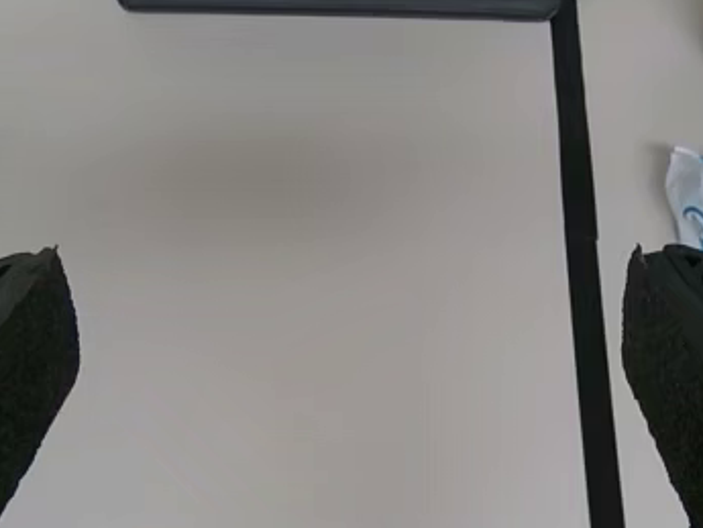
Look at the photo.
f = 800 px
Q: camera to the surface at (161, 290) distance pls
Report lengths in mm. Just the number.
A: 466
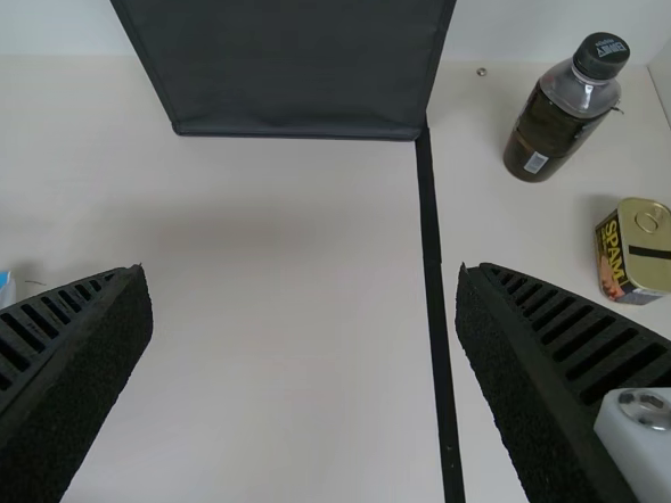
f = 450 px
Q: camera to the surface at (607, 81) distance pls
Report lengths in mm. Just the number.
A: 397
